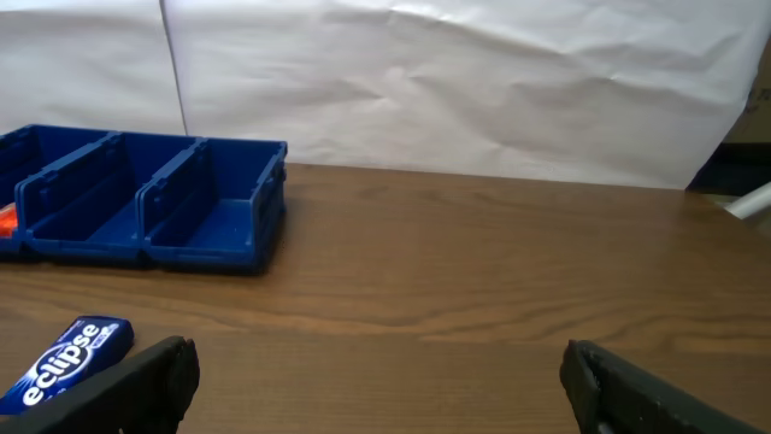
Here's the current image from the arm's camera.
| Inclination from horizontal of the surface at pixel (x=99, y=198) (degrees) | 89° |
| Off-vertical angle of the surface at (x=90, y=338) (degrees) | 86° |
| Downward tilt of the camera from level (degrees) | 30° |
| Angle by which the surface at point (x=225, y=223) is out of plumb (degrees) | 90° |
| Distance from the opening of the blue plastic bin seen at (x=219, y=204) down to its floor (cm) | 7.8 cm |
